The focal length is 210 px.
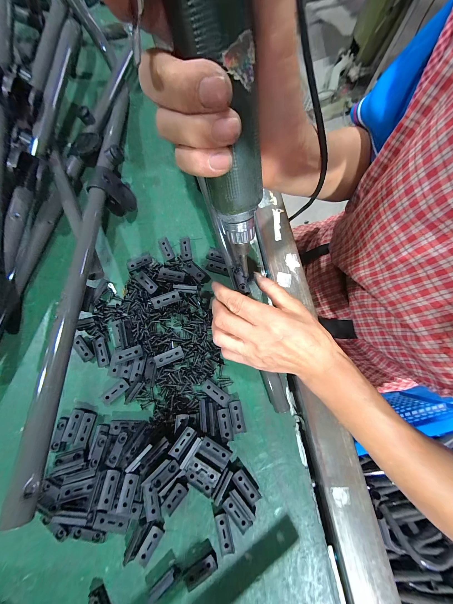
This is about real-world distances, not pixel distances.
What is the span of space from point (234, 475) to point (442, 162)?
13.53 inches

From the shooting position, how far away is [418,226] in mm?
181

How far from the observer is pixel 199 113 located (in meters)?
0.108

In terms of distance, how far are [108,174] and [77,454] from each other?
348 millimetres

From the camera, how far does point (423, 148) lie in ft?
0.562

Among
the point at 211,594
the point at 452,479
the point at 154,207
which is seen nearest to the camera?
the point at 452,479

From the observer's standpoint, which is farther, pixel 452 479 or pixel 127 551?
pixel 127 551

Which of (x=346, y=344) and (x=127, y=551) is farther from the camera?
(x=346, y=344)

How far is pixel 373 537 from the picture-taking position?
0.213 meters

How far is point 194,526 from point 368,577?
180 mm

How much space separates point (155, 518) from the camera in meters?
0.221

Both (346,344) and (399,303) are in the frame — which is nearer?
(399,303)

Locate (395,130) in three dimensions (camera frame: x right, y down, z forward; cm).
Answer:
(16.4, -16.6, 20.1)

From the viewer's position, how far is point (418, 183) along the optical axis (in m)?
0.175

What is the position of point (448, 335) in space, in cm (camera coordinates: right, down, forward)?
(18.2, 2.8, 17.0)

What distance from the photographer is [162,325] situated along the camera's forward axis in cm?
27.7

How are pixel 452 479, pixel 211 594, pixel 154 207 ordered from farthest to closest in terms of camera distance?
pixel 154 207
pixel 211 594
pixel 452 479

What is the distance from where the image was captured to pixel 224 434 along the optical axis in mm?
239

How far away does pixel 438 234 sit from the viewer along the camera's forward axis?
0.559 feet

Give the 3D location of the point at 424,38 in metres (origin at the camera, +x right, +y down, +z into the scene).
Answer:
(0.170, -0.227, 0.179)

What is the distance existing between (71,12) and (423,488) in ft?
2.461

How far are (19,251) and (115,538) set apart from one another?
36.9cm

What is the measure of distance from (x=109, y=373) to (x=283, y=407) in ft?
0.705
